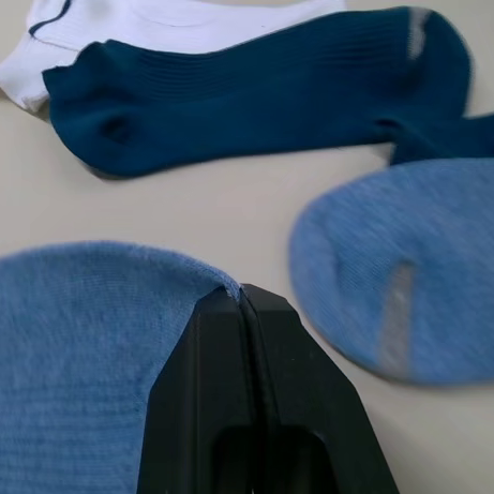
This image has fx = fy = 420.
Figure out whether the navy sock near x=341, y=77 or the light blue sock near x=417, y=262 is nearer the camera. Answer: The light blue sock
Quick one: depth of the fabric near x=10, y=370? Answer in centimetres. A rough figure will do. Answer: Roughly 12 centimetres
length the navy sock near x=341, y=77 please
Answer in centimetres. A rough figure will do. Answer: Roughly 20 centimetres
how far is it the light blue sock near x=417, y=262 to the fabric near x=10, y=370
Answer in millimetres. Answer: Roughly 134 millimetres
